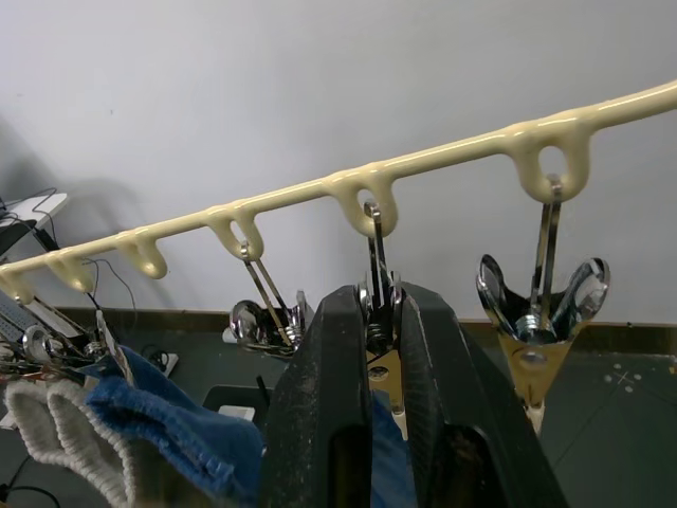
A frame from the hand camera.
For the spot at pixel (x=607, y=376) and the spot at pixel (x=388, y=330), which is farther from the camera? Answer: The spot at pixel (x=607, y=376)
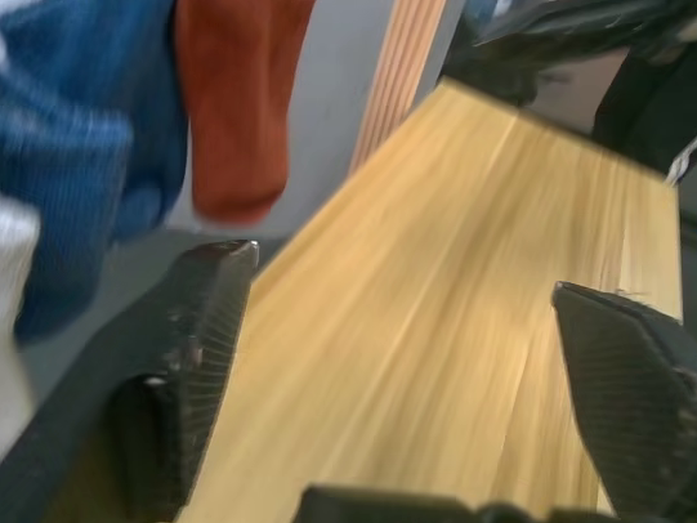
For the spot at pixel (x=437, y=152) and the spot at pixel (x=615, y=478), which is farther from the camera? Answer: The spot at pixel (x=437, y=152)
